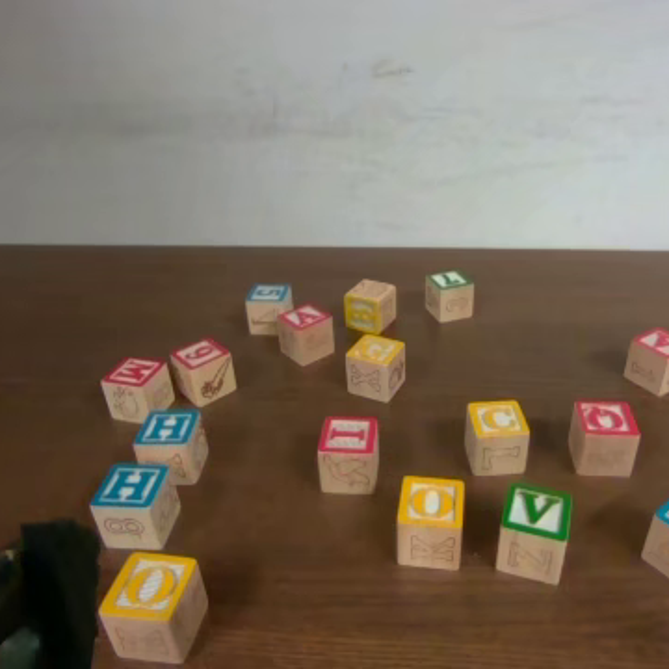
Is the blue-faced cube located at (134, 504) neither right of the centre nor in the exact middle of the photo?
yes
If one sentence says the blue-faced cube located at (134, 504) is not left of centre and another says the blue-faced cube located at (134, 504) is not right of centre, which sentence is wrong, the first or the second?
the first
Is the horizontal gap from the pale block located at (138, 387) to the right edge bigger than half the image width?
yes
